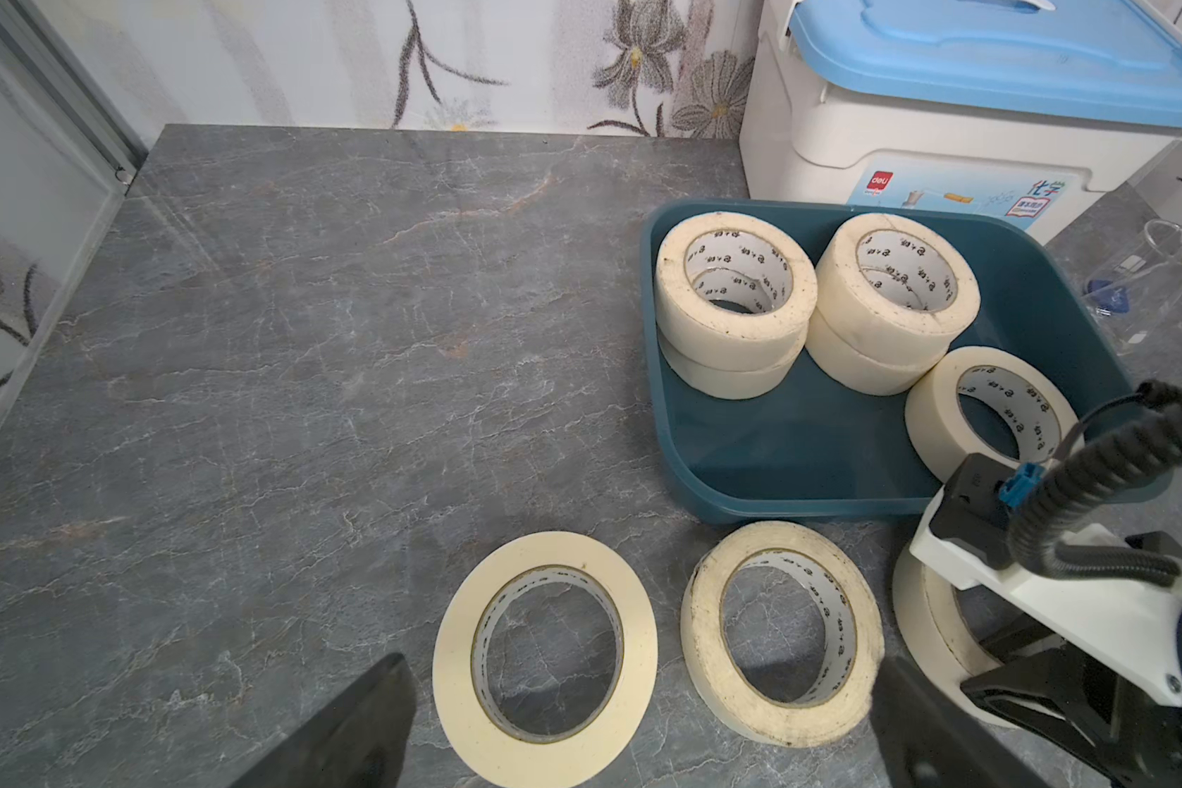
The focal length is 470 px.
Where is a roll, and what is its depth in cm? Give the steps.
Pixel: (524, 761)
Edge pixels: (434, 650), (655, 672)
Size in the image = √((655 - 434)² + (672 - 650)²) = 222 px
True size ≈ 11.5 cm
Depth = focal length × true size / size in the image = 470 × 11.5 / 222 = 24.3 cm
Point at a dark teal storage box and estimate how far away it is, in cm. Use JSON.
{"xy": [802, 452], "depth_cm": 35.9}
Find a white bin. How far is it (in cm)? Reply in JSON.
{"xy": [994, 106], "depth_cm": 32.1}
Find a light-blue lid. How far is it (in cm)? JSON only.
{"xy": [1079, 56], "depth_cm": 33.9}
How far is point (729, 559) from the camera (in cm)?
28.2
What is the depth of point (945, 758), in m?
0.069
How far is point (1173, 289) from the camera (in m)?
0.413
